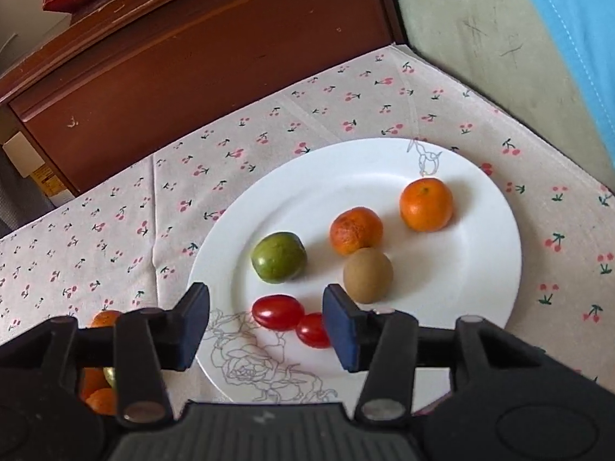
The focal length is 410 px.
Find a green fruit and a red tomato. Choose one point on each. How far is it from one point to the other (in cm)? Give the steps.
Green fruit: pixel (278, 257), depth ≈ 23.0 cm
Red tomato: pixel (278, 311), depth ≈ 21.2 cm
Difference in the image plane ≈ 2.7 cm
Depth difference = 23.0 − 21.2 = 1.8 cm
Straight-line distance = √(difference in the image plane² + depth difference²) = √(2.7² + 1.8²) = 3.2 cm
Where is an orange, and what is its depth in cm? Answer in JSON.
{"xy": [426, 201], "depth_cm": 21.4}
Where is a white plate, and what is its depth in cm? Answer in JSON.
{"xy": [466, 267], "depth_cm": 19.5}
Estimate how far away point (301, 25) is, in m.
0.389
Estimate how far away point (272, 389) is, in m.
0.188
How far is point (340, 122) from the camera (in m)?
0.342
